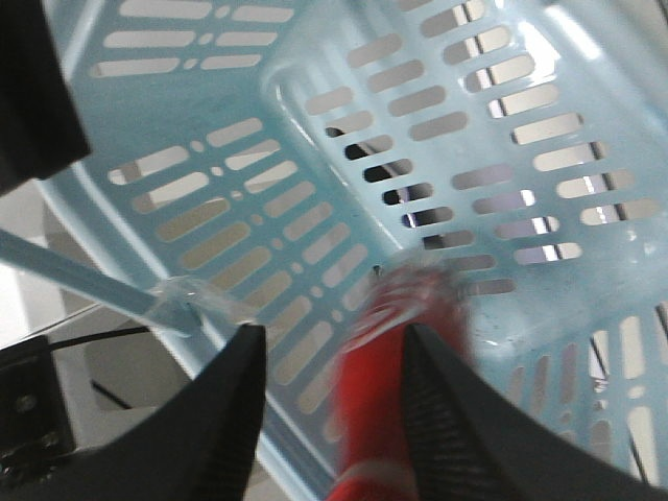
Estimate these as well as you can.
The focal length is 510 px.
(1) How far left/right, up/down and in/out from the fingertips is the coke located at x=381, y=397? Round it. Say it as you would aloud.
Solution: one centimetre to the right, then three centimetres down, then three centimetres forward
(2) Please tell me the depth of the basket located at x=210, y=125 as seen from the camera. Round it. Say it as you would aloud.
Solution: thirty-one centimetres
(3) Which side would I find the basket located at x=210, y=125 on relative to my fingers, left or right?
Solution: left
